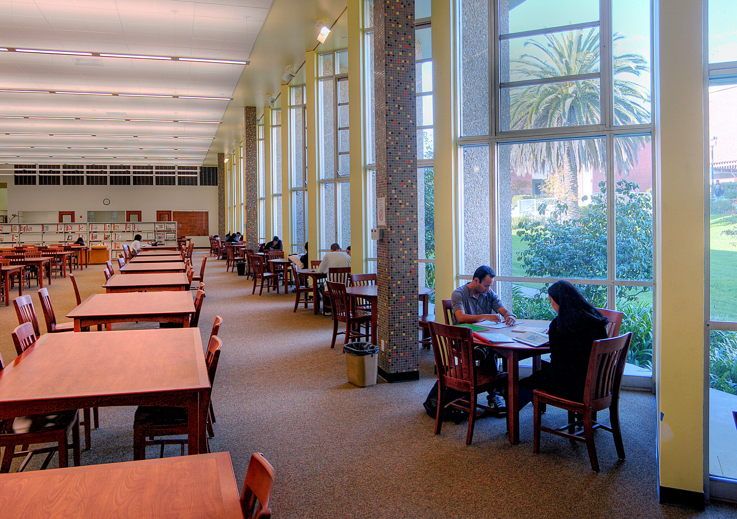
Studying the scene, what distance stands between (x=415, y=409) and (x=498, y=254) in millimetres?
1980

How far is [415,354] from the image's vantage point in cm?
486

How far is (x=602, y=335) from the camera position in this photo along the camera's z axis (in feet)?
10.2

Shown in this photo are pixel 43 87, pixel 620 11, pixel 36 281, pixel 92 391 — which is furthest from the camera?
pixel 36 281

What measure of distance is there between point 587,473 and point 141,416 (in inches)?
97.9

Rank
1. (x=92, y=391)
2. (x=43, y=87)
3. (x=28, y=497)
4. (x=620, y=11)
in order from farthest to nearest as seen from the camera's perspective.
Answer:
(x=43, y=87) → (x=620, y=11) → (x=92, y=391) → (x=28, y=497)

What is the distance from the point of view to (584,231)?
4.84 metres

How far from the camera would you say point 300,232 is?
39.8 ft

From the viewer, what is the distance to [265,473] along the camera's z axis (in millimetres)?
1308

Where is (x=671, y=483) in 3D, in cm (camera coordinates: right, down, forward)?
(157, 116, 271)

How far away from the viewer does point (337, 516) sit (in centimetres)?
257

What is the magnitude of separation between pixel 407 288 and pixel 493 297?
0.79 meters

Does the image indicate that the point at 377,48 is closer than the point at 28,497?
No

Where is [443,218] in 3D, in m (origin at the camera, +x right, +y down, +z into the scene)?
(0.81, -0.44, 5.66)

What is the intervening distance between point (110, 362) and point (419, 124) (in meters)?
5.10

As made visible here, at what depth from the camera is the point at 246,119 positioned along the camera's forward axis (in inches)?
571

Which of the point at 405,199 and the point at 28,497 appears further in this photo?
the point at 405,199

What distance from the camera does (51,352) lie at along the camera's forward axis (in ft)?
9.22

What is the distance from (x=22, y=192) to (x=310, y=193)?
24.1 meters

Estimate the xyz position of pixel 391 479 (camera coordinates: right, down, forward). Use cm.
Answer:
(13, 124, 294)

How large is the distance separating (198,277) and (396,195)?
3.93 metres

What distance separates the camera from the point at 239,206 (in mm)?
21469

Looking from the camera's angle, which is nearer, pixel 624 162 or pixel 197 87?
pixel 624 162
